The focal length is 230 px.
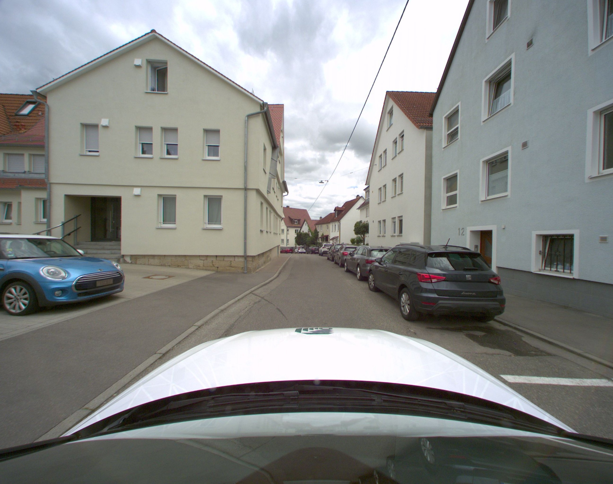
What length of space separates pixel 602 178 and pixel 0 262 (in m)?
12.0

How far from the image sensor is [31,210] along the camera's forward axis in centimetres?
1063

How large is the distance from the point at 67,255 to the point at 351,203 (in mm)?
40448

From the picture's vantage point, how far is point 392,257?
587cm

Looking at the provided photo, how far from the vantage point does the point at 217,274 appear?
31.9 ft

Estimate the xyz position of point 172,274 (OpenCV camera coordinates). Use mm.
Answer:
(-5316, 1302, 8824)

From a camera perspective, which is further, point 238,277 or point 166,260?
point 166,260

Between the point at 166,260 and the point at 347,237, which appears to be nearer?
the point at 166,260

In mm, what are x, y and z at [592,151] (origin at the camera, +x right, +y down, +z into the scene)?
(6169, -1940, 5028)

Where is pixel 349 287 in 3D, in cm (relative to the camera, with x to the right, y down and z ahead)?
(131, 155, 771)

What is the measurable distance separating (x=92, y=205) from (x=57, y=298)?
9594 millimetres

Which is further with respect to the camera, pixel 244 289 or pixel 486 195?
pixel 486 195

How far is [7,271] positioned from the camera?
413cm

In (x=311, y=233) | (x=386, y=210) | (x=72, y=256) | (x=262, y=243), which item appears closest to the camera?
(x=72, y=256)

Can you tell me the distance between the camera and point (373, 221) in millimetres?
21040

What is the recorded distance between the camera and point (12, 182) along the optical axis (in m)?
12.2

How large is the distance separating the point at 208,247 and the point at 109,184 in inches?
194

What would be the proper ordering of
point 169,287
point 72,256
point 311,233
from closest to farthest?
1. point 72,256
2. point 169,287
3. point 311,233

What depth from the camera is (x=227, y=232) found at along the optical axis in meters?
10.3

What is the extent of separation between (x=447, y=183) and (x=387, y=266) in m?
7.02

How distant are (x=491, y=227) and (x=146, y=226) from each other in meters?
13.5

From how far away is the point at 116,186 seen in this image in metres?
10.0

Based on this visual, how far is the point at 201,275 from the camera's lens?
9.09 metres
